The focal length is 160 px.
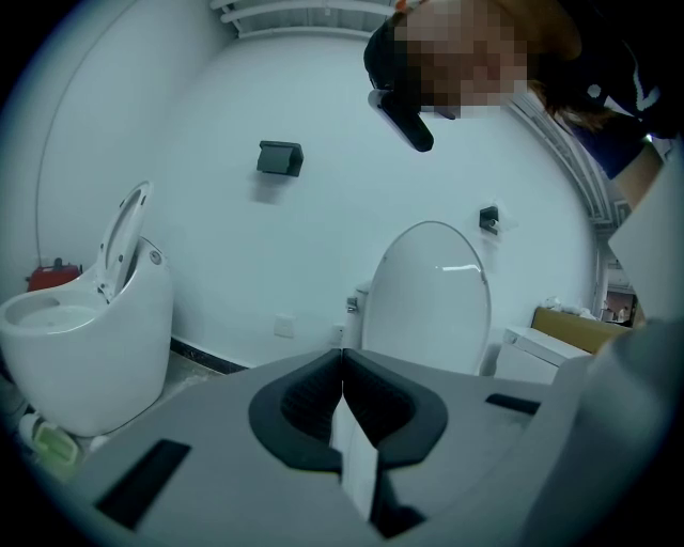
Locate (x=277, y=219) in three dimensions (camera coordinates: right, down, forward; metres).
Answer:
(-0.285, -0.231, 0.674)

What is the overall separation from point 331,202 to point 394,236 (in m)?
0.325

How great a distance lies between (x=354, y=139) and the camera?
687mm

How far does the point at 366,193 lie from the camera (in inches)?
27.49

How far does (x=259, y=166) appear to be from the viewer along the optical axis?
1.859ft

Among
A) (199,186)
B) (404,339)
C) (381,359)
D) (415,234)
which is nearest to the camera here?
(381,359)

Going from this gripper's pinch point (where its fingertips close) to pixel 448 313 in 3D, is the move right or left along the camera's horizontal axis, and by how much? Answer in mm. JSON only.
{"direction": "right", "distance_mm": 270}

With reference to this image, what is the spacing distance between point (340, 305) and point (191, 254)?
0.794 metres

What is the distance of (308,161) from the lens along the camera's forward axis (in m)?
0.675

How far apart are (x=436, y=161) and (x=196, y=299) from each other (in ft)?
4.867

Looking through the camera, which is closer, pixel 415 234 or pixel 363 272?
pixel 415 234

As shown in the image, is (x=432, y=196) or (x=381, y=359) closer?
(x=381, y=359)

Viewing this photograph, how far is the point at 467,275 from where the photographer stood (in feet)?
1.254

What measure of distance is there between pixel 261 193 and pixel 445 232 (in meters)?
0.755

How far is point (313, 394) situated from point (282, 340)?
70.6 cm

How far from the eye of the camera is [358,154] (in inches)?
27.20

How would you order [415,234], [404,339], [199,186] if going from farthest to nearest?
[199,186] > [415,234] > [404,339]

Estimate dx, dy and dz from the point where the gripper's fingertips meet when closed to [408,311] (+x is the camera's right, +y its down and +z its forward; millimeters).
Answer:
(152, 42, 252)

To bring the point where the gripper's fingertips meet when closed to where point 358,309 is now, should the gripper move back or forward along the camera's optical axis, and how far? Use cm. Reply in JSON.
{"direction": "forward", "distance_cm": 28.1}

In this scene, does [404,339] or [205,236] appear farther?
[205,236]

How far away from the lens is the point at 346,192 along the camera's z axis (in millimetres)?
691

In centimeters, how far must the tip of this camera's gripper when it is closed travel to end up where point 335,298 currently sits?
59.1

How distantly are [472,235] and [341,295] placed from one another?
2.649ft

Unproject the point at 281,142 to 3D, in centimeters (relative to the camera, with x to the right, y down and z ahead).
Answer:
(-25.3, -54.6, 55.5)

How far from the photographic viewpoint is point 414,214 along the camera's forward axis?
2.362ft

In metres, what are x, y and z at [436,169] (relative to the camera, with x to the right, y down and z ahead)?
(0.523, -0.561, 0.727)

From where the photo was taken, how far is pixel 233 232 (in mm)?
662
